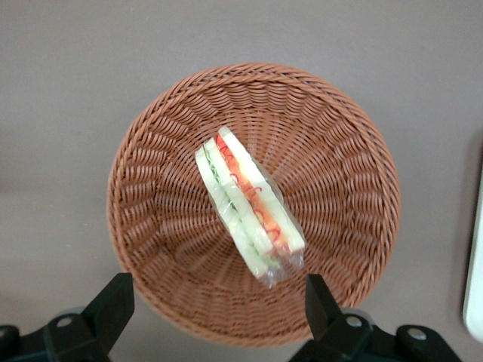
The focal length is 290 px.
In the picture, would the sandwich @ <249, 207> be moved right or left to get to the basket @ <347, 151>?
Right
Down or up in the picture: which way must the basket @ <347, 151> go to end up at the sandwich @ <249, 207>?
Down
